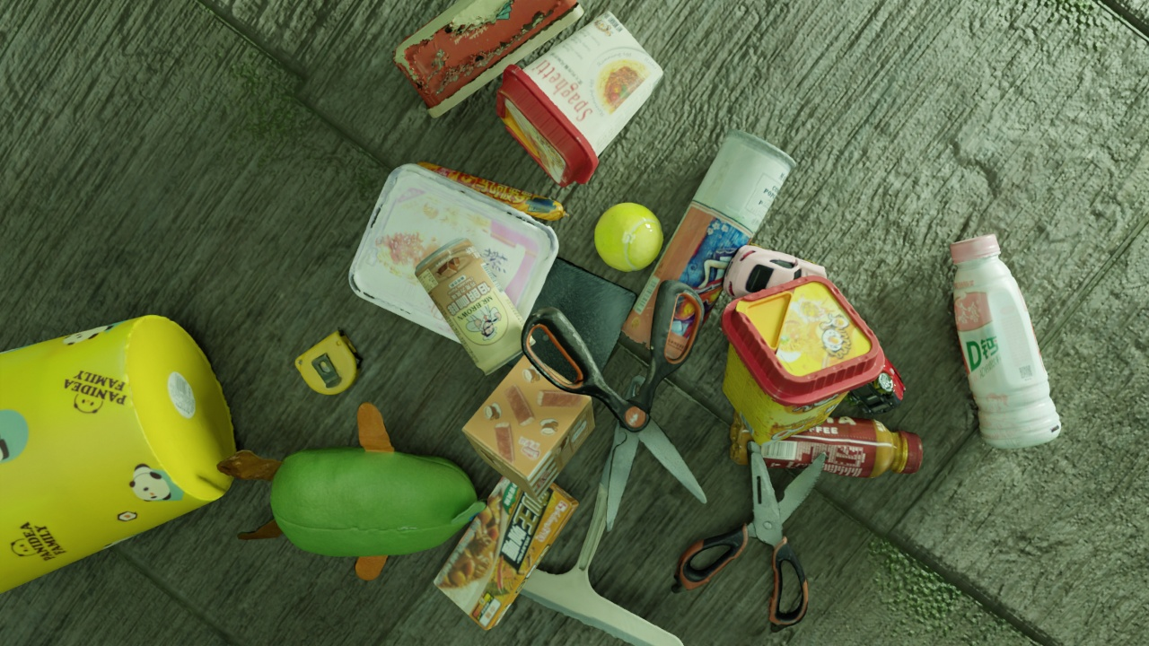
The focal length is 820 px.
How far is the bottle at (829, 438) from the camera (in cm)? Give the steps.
Opposite edges: (729, 433), (924, 453)
Real size across the view ≈ 18.8 cm
Size in pixels = sqrt((924 - 729)^2 + (453 - 433)^2) = 196 px
Depth = focal length * real size / size in pixels = 820 * 18.8 / 196 = 78.7 cm
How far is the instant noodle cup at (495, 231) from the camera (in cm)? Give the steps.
Opposite edges: (367, 222), (536, 299)
Real size across the view ≈ 18.0 cm
Size in pixels = sqrt((536 - 367)^2 + (299 - 222)^2) = 186 px
Depth = focal length * real size / size in pixels = 820 * 18.0 / 186 = 79.4 cm
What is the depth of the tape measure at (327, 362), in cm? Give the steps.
Opposite edges: (306, 384), (356, 349)
Real size across the view ≈ 6.1 cm
Size in pixels = sqrt((356 - 306)^2 + (384 - 349)^2) = 61 px
Depth = focal length * real size / size in pixels = 820 * 6.1 / 61 = 82.0 cm
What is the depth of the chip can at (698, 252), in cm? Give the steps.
Opposite edges: (766, 141), (647, 347)
Real size across the view ≈ 22.5 cm
Size in pixels = sqrt((766 - 647)^2 + (347 - 141)^2) = 238 px
Depth = focal length * real size / size in pixels = 820 * 22.5 / 238 = 77.5 cm
